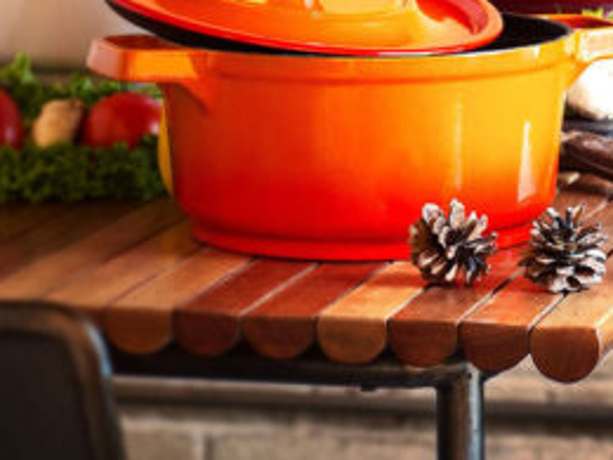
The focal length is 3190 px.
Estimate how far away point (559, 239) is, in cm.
185.5
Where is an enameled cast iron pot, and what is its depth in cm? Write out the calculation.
Location: (347, 119)
Opposite edges: (88, 62), (555, 138)
Size in pixels = sqrt((555 - 88)^2 + (138 - 62)^2) = 473 px
Physical size ≈ 28.0 cm
Distance from the camera = focal length * physical size / size in pixels = 3190 * 28.0 / 473 = 188.8 cm
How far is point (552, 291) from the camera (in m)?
1.834
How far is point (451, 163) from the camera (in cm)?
189.3
